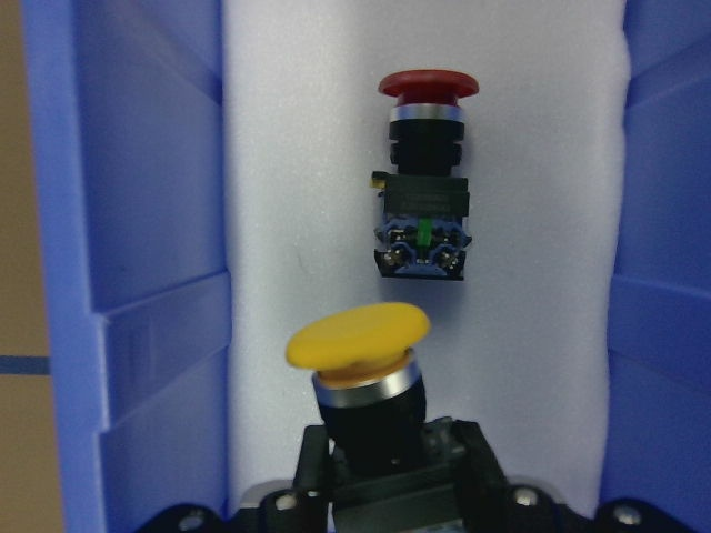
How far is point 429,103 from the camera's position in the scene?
0.191m

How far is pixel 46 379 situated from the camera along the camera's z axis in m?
0.265

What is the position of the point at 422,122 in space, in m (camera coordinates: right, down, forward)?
(0.024, -0.054, 0.192)

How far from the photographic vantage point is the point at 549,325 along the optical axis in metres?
0.230

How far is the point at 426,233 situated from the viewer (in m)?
0.198

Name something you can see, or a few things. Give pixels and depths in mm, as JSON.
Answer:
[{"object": "yellow button", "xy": [358, 332], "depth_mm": 141}]

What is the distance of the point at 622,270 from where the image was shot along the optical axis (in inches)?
8.66

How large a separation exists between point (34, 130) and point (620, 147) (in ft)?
0.703

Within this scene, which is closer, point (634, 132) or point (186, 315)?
point (186, 315)

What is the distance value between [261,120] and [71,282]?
0.406ft

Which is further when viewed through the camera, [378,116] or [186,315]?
[378,116]

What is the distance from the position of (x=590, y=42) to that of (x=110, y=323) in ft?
0.701

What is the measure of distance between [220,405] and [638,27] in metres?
0.237

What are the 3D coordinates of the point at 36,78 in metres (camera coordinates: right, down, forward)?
(-0.074, -0.044, 0.118)

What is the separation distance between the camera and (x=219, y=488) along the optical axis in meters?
0.226

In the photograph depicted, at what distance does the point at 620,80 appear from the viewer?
0.716 feet

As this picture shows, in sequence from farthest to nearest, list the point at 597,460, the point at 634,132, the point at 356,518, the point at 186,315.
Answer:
the point at 597,460, the point at 634,132, the point at 186,315, the point at 356,518

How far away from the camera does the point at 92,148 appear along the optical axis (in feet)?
0.413
